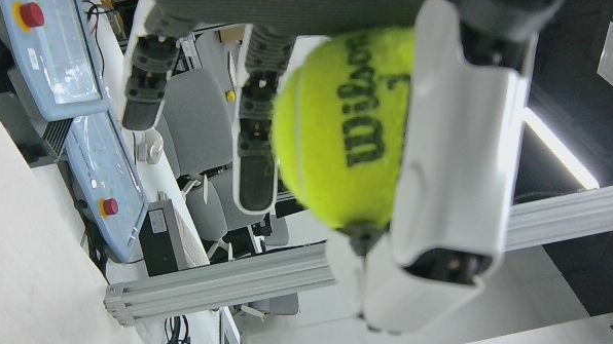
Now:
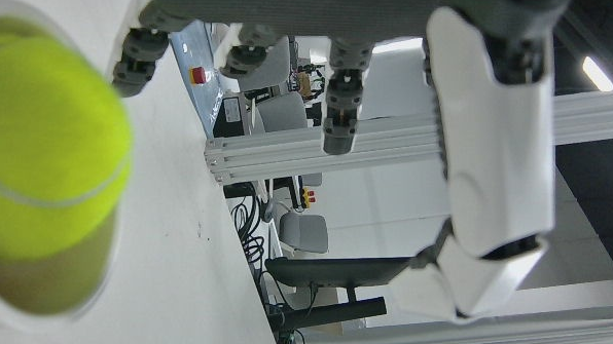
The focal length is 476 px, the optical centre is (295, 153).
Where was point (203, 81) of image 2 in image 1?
[114, 212]
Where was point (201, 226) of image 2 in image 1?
out of view
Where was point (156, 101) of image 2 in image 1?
[35, 279]
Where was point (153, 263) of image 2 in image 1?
out of view
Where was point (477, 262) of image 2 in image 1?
on the gripper
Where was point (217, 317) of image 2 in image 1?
out of view
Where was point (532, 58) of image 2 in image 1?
on the gripper
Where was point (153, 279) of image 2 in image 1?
out of view
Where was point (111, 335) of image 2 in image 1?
out of view
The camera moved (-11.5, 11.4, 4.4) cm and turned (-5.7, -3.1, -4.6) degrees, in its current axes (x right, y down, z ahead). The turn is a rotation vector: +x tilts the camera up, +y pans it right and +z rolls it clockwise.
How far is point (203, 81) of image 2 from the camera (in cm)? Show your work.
Match in image 1: (114, 212)
Lens distortion: small
With the camera's turn undone = (114, 212) rotated by (5.7, 3.1, 4.6) degrees = (142, 150)
Shift in y = 150 - 81 = 69 px
Pixels from centre = 150 - 153 = -3 px
Depth = (focal length * move down - pixels from centre * move ahead) / shift = (476 * 11.4 - (-3) * 4.4) / 69 = (5426.4 - (-13.2)) / 69 = 5439.6 / 69 = 78.8 cm
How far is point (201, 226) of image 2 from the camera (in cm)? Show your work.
Match in image 1: out of view, so can't triangulate
Depth by eye: about 57.6 cm
